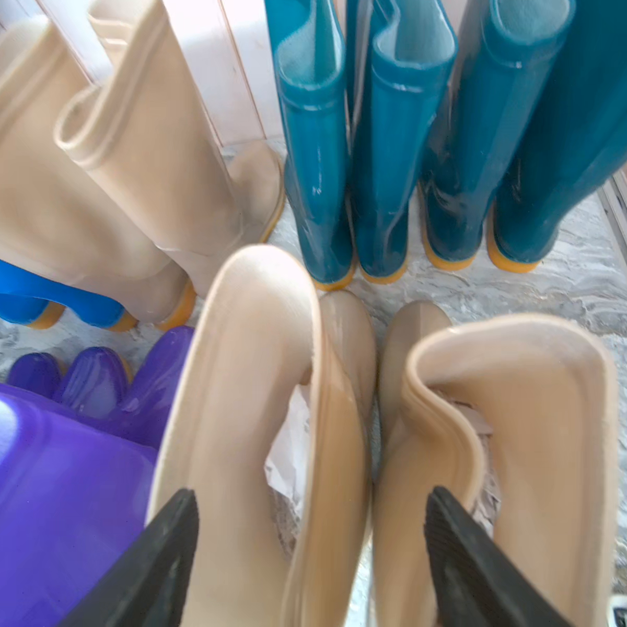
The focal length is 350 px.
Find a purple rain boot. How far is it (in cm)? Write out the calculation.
Location: (36, 371)
Opposite edges: (13, 364), (60, 380)
Apparent span = sqrt((60 - 13)**2 + (380 - 364)**2) = 50 px
Actual span ~ 6.4 cm
Depth = focal length * actual span / apparent span = 350 * 6.4 / 50 = 44.8 cm
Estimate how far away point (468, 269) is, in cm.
41.8
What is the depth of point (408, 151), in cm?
22.8
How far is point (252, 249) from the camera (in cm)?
15.4
